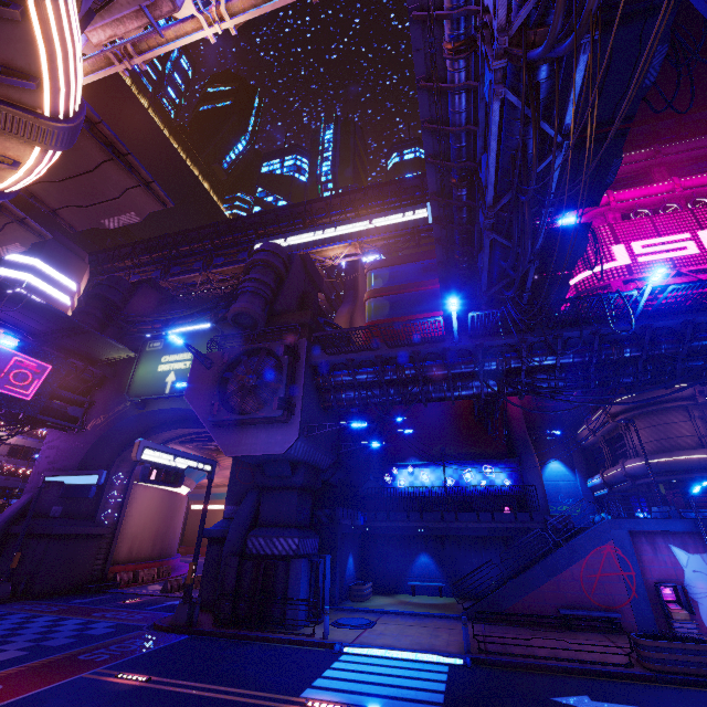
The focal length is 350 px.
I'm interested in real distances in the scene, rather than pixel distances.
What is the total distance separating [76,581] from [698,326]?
132 feet

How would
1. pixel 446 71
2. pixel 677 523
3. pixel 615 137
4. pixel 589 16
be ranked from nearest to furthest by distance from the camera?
pixel 589 16
pixel 446 71
pixel 615 137
pixel 677 523

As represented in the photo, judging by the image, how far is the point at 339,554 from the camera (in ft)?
70.1

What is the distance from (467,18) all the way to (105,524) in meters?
37.2

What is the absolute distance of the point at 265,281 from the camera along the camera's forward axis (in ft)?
86.3

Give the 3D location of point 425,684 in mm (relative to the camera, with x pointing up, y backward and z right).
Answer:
(-9922, -10602, 2170)

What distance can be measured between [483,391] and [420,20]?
15103 millimetres

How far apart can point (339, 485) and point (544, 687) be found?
1467 centimetres

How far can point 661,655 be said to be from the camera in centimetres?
1132

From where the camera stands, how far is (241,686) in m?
10.2

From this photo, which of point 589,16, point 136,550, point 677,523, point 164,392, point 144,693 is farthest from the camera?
point 136,550

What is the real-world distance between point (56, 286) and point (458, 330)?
5504 cm

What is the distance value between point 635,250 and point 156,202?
112 feet

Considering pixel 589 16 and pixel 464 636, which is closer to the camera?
pixel 589 16

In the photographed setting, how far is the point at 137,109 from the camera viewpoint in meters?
72.1

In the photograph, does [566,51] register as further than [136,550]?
No

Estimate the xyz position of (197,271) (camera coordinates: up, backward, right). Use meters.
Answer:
(13.10, -56.25, -24.87)

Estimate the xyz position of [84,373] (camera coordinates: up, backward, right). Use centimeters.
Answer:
(-163, -2825, -2150)

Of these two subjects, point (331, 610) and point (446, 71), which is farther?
point (331, 610)

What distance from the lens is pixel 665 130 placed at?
41.5m

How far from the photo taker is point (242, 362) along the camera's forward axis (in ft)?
63.7

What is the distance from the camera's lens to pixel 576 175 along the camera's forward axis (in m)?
16.7

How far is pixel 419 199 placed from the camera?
48781mm
